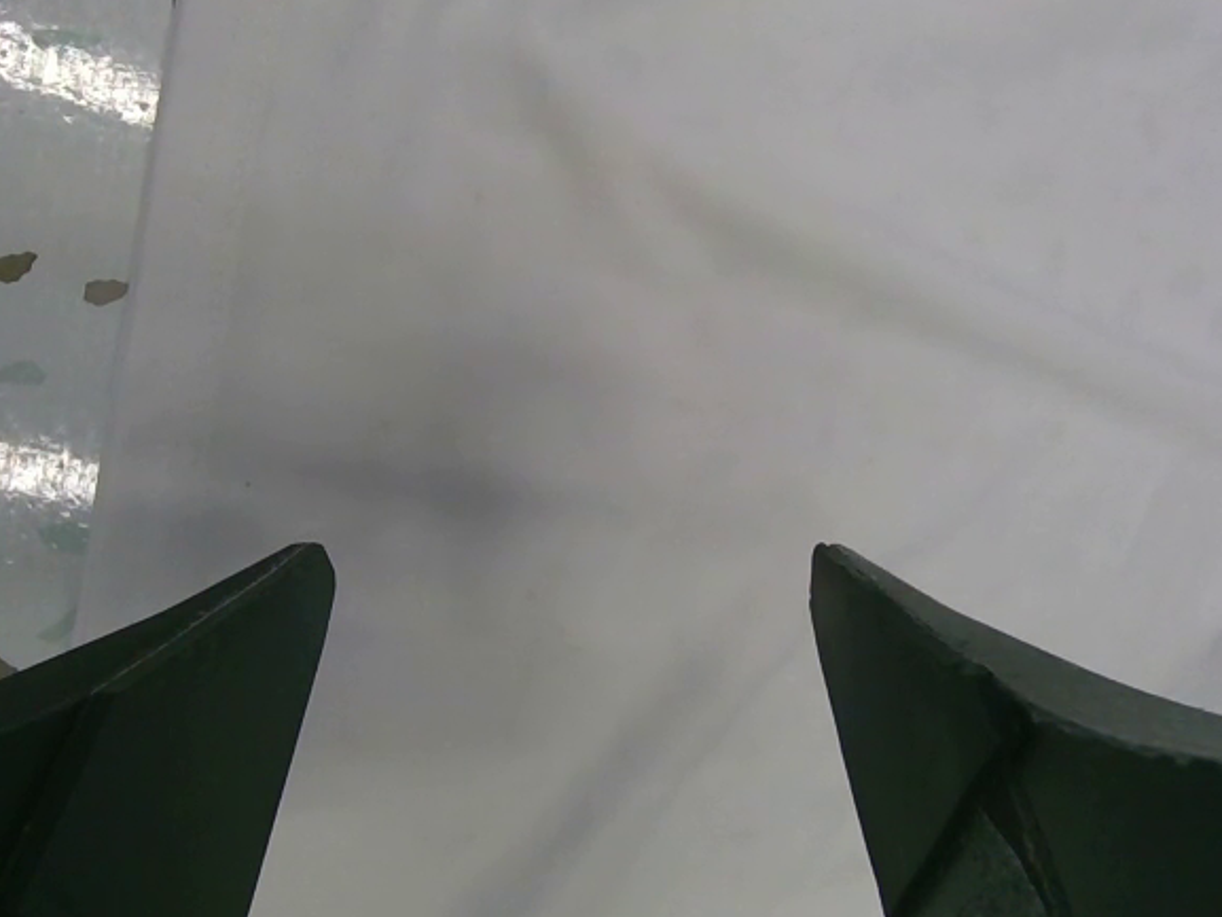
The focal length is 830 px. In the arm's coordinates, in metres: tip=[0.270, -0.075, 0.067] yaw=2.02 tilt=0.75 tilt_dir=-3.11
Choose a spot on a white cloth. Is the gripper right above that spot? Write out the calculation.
White cloth: pixel (606, 259)
Where the gripper would land: (488, 483)
Gap right in the picture ~ 0.031 m
Gap up in the picture ~ 0.055 m
Picture right, in the arm's axes = (cos(yaw), sin(yaw)) = (cos(2.02), sin(2.02)) = (-0.434, 0.901)
Picture up, in the arm's axes = (-sin(yaw), cos(yaw)) = (-0.901, -0.434)
Move = gap right * picture right + gap up * picture up = 0.031 * (-0.434, 0.901) + 0.055 * (-0.901, -0.434) = (-0.063, 0.004) m
Target = tip + move = (0.270, -0.075) + (-0.063, 0.004) = (0.207, -0.071) m
Distance to move = sqrt((-0.063)**2 + 0.004**2) = 0.063 m
Lined up (within 0.02 m)? 0.063 >= 0.02, so no
